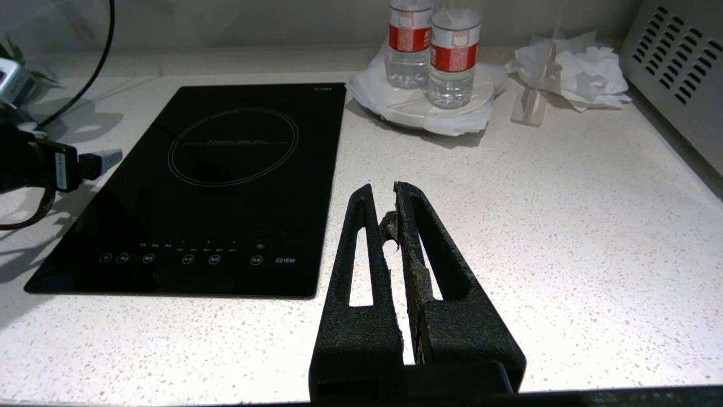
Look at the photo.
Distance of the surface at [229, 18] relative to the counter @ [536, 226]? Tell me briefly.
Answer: 61.1 cm
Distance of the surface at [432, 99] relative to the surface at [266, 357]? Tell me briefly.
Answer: 41.3 cm
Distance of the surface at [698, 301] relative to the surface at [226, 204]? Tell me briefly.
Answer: 50.9 cm
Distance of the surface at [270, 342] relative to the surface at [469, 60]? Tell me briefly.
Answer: 41.6 cm
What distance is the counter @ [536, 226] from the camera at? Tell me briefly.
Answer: Maybe 41.3 cm.
